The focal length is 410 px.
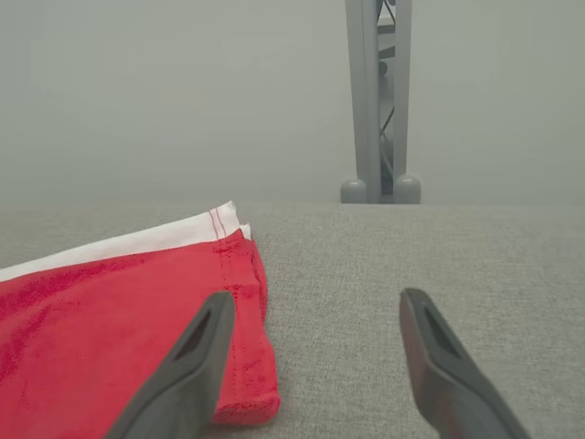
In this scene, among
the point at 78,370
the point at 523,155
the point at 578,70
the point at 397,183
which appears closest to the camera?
the point at 78,370

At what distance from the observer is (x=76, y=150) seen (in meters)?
0.684

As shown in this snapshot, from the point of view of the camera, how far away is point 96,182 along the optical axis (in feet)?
2.331

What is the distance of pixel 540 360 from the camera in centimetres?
16.6

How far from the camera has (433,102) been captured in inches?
20.92

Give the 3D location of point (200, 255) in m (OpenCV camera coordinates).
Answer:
(-0.054, 0.021, 0.243)

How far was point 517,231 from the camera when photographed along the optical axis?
0.829 feet

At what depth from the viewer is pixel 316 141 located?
591 millimetres

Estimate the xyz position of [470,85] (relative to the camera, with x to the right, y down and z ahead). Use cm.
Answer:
(21.7, -16.3, 50.9)

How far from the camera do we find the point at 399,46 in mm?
509

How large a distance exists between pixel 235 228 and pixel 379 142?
14.60 inches

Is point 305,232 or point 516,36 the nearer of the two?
point 305,232

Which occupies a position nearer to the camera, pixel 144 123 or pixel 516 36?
pixel 516 36

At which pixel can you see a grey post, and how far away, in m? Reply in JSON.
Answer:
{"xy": [378, 64], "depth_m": 0.528}

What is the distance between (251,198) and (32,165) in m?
0.381

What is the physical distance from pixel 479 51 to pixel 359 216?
0.322 meters

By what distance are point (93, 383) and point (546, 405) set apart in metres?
0.188

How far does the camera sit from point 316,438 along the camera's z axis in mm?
150
